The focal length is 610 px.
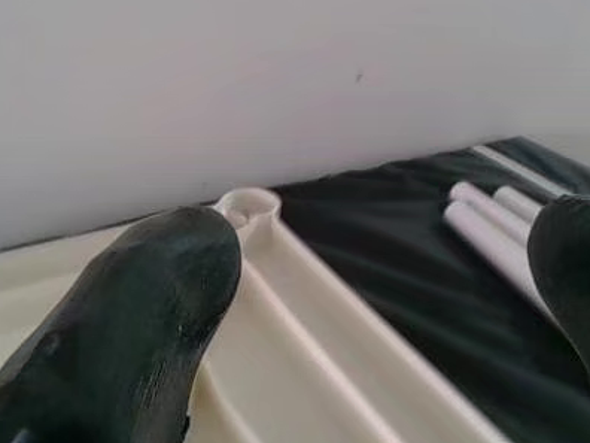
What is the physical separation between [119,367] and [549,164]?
809 millimetres

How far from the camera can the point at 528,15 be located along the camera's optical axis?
78.6 cm

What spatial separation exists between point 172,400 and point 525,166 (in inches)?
30.64

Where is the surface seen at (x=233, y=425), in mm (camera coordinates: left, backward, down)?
(35, -351, 117)

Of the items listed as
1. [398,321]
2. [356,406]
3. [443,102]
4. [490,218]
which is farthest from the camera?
[443,102]

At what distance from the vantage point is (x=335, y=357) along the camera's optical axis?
0.404 meters

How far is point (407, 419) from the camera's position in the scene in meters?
0.359

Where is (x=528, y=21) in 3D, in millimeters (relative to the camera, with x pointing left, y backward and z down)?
(-316, -790, -271)

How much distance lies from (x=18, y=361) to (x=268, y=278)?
0.417 m

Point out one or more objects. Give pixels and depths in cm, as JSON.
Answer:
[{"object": "round corner socket", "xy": [249, 206], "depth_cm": 59.0}]

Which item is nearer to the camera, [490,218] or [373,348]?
[373,348]

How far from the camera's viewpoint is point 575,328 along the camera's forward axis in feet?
0.282

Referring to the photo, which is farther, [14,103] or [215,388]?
[14,103]

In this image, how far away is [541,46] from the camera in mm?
823

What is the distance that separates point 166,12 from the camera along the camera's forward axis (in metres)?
0.524

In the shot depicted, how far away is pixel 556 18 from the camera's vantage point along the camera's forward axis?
32.06 inches

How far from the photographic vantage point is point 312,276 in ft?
1.660

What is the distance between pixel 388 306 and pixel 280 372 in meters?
0.126
